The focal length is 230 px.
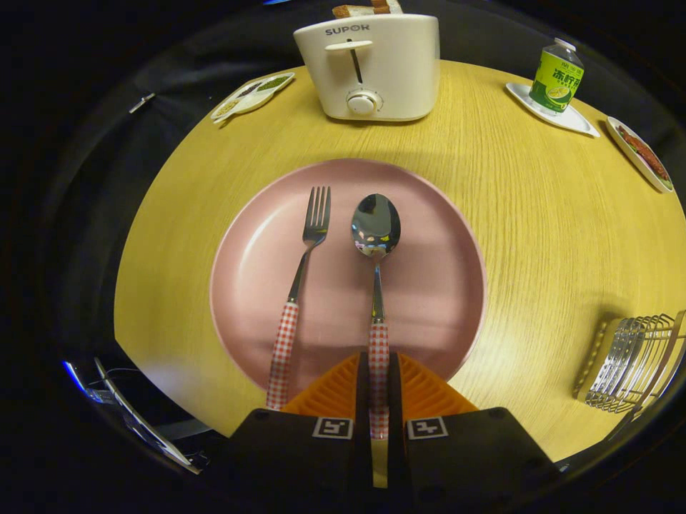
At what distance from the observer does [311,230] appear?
187 millimetres

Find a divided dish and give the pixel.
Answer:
(252, 96)

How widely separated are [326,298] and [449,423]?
131mm

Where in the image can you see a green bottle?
[555, 77]

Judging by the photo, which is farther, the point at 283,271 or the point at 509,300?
the point at 283,271

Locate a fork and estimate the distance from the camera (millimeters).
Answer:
(299, 278), 173 millimeters

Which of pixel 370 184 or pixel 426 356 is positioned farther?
pixel 370 184

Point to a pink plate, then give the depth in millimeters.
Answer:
(435, 235), 160 millimeters

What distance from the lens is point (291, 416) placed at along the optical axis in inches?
2.63

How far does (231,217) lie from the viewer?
228mm

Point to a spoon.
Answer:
[375, 235]

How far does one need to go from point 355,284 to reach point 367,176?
0.099 meters

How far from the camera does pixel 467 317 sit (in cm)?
12.9

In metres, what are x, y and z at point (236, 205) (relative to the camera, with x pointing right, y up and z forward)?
(-0.118, 0.063, 0.232)

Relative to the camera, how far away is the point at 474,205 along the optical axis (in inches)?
6.56

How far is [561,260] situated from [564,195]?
83 millimetres

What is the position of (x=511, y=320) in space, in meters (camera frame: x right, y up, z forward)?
(0.123, -0.054, 0.135)

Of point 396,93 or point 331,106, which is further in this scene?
point 331,106

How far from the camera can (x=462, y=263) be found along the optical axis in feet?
0.467

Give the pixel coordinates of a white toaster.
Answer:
(371,68)

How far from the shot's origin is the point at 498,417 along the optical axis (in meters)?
0.049

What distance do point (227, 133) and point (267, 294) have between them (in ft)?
1.097

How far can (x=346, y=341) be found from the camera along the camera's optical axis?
0.159 metres
